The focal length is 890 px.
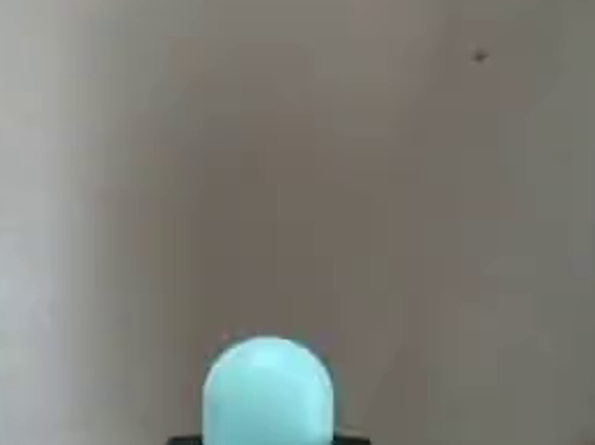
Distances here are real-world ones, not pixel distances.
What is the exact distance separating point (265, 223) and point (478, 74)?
0.096 meters

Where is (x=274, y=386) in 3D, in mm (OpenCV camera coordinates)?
(-4, 26, 145)

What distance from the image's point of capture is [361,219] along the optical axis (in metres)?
0.329

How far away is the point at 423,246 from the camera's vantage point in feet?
1.092

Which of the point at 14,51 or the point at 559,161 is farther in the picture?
the point at 559,161

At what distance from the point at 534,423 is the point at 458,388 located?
0.034m

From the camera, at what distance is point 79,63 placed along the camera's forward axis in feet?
1.025

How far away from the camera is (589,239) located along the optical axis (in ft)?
1.109

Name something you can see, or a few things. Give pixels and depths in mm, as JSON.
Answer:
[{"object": "spoon", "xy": [267, 423], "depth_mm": 145}]

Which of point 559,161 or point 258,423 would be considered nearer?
point 258,423

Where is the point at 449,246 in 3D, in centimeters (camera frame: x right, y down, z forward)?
(5.7, 0.9, 33.4)

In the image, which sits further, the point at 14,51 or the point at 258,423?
the point at 14,51

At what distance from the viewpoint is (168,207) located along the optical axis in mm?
323

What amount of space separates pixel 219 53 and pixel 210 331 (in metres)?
0.101

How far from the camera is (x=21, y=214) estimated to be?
0.319 m

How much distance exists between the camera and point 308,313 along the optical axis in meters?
0.333

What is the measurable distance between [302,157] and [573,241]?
109mm

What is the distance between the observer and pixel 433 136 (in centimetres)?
32.7
